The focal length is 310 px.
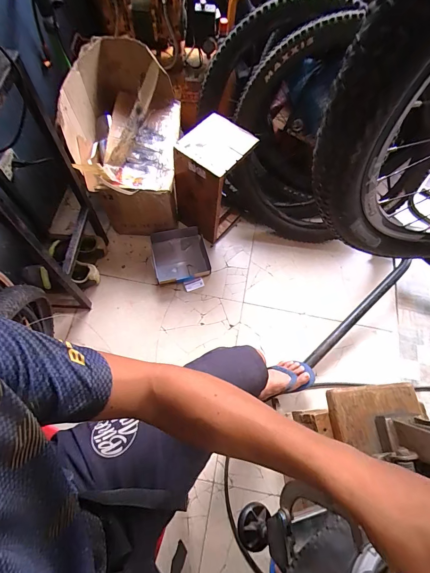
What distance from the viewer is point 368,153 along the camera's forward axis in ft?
0.987

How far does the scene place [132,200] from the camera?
1.036 metres

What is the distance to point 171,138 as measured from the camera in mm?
1160

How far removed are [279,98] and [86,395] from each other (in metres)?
1.321

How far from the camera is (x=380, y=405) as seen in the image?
2.026ft

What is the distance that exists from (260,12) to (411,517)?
119.7cm

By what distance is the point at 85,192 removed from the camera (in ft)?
3.341

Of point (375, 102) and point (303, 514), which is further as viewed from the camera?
point (303, 514)

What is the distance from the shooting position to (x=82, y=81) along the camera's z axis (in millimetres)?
977

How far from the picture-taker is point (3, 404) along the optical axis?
0.768ft

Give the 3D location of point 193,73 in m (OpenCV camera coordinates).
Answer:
(-0.081, -0.805, 1.157)

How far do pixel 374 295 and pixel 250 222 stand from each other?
561 millimetres

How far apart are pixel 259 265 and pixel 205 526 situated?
2.891 ft

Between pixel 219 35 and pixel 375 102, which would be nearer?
pixel 375 102

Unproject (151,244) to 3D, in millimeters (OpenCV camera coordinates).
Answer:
(-254, -169, 1225)

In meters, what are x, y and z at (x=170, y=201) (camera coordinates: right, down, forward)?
(-0.155, -0.294, 1.062)

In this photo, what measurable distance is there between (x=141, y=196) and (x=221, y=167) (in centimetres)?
29.2

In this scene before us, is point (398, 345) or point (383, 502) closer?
point (383, 502)

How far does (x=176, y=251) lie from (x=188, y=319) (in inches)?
11.70

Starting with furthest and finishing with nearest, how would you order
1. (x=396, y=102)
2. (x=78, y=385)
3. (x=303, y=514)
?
(x=303, y=514), (x=78, y=385), (x=396, y=102)

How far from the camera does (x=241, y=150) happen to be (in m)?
0.947

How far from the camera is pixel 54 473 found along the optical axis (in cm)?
30.0

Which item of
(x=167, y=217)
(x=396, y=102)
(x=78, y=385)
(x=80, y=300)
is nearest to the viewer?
(x=396, y=102)
